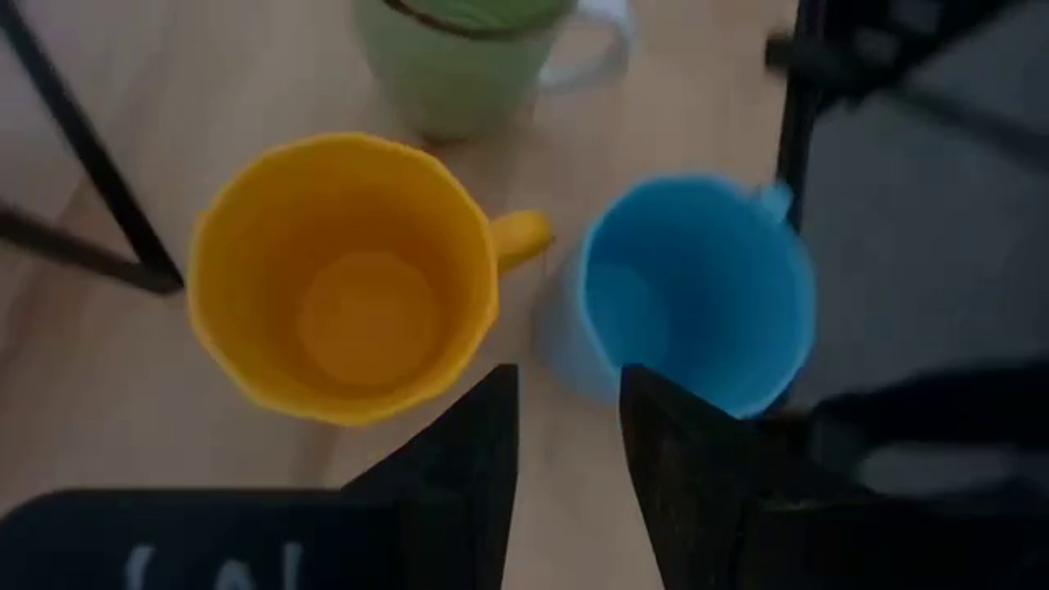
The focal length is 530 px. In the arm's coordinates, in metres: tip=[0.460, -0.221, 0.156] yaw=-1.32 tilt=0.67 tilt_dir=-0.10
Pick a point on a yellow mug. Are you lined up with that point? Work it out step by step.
Yellow mug: at (351, 254)
Spot straight below the gripper: (463, 426)
Offset right in the picture ≈ -0.058 m
Offset up in the picture ≈ 0.077 m
Picture right, in the arm's axes = (cos(yaw), sin(yaw)) = (cos(-1.32), sin(-1.32)) = (0.248, -0.969)
Picture up, in the arm's axes = (-sin(yaw), cos(yaw)) = (0.969, 0.248)
Move = offset right × picture right + offset up × picture up = -0.058 × (0.248, -0.969) + 0.077 × (0.969, 0.248) = (0.060, 0.075) m
Target = tip + move = (0.460, -0.221) + (0.060, 0.075) = (0.520, -0.146) m
Length of the move = √(0.060² + 0.075²) = 0.096 m
Lined up (within 0.02 m)? 0.096 ≥ 0.02, so no
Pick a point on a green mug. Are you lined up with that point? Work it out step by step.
Green mug: at (456, 51)
Spot straight below the gripper: (463, 426)
Offset right in the picture ≈ -0.023 m
Offset up in the picture ≈ 0.121 m
Picture right, in the arm's axes = (cos(yaw), sin(yaw)) = (cos(-1.32), sin(-1.32)) = (0.248, -0.969)
Picture up, in the arm's axes = (-sin(yaw), cos(yaw)) = (0.969, 0.248)
Move = offset right × picture right + offset up × picture up = -0.023 × (0.248, -0.969) + 0.121 × (0.969, 0.248) = (0.112, 0.052) m
Target = tip + move = (0.460, -0.221) + (0.112, 0.052) = (0.572, -0.169) m
Length of the move = √(0.112² + 0.052²) = 0.123 m
Lined up (within 0.02 m)? 0.123 ≥ 0.02, so no
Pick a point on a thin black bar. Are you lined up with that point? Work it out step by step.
Thin black bar: at (154, 276)
Spot straight below the gripper: (463, 426)
Offset right in the picture ≈ -0.134 m
Offset up in the picture ≈ 0.057 m
Picture right, in the arm's axes = (cos(yaw), sin(yaw)) = (cos(-1.32), sin(-1.32)) = (0.248, -0.969)
Picture up, in the arm's axes = (-sin(yaw), cos(yaw)) = (0.969, 0.248)
Move = offset right × picture right + offset up × picture up = -0.134 × (0.248, -0.969) + 0.057 × (0.969, 0.248) = (0.022, 0.144) m
Target = tip + move = (0.460, -0.221) + (0.022, 0.144) = (0.482, -0.077) m
Length of the move = √(0.022² + 0.144²) = 0.146 m
Lined up (within 0.02 m)? 0.146 ≥ 0.02, so no
